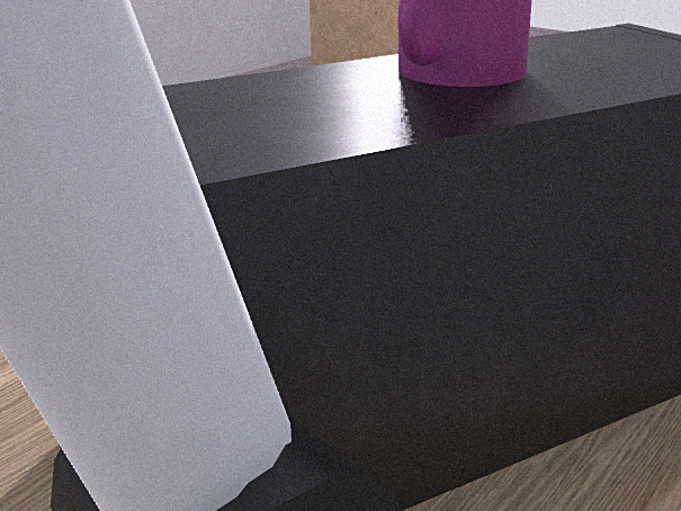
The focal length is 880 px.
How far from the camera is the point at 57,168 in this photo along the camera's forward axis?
0.747 feet

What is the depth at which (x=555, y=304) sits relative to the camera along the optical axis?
1.699 feet

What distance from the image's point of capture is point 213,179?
383mm

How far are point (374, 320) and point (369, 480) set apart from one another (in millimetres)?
137

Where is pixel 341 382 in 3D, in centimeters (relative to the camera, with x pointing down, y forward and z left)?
(6.6, 45.8, -0.1)

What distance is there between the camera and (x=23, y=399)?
0.63m

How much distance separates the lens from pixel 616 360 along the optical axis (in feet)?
1.86

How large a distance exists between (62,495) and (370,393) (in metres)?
0.17

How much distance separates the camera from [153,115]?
249mm

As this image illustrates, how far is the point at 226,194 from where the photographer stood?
1.263 feet

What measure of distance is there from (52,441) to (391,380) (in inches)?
9.88

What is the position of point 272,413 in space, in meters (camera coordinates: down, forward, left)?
(0.057, 0.319, 0.024)

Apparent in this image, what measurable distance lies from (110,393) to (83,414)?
1.4 centimetres

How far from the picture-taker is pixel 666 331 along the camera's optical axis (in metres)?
0.58

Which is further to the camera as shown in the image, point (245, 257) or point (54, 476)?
point (245, 257)

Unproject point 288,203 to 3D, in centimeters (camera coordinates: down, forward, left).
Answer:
(-2.4, 40.2, 2.4)

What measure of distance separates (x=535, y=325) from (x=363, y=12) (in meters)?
1.73

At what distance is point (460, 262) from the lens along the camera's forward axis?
18.42 inches
